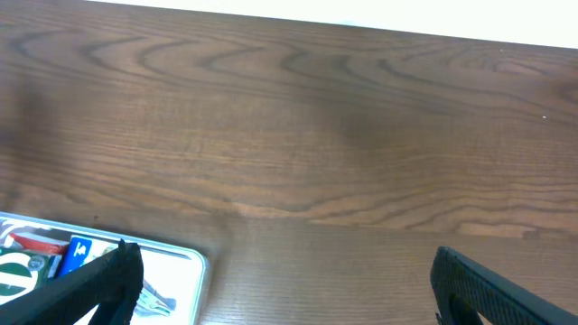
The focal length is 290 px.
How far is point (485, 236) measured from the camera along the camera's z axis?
1.410ft

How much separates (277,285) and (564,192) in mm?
466

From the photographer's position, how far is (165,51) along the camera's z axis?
0.49 m

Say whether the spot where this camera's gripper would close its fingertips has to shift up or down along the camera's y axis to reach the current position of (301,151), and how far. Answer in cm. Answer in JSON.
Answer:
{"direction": "up", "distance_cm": 5.0}

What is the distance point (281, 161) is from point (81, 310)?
1.259ft

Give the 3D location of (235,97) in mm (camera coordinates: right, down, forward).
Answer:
(-83, -104, 474)

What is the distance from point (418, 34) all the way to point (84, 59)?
57.6cm

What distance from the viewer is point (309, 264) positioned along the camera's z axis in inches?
16.12

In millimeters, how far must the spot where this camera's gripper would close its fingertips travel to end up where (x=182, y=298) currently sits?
329

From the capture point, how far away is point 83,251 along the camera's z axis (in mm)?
367

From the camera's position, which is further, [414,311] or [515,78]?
[515,78]

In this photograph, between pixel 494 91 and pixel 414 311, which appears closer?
pixel 414 311

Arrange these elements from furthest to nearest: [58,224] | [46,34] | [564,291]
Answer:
[46,34] → [564,291] → [58,224]

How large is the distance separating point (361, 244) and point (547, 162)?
0.34 metres

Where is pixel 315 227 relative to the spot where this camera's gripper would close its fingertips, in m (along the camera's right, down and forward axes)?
(0.042, 0.060, 0.329)

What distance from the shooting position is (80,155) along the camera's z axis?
17.23 inches

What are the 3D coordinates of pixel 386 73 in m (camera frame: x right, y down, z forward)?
(0.170, -0.149, 0.497)

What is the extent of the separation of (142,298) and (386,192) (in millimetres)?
362

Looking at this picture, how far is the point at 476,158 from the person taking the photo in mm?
462

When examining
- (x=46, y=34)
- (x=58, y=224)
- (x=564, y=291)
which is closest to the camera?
(x=58, y=224)

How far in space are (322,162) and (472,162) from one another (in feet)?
0.79

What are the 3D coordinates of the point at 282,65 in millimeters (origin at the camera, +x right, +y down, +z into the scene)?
(-7, -161, 493)

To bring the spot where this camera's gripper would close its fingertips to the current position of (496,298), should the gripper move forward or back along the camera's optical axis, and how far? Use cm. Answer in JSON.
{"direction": "back", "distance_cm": 2.8}

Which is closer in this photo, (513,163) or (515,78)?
(513,163)

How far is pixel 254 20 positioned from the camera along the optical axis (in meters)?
0.52

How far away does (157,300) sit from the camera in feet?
1.19

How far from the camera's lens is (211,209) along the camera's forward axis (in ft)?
1.39
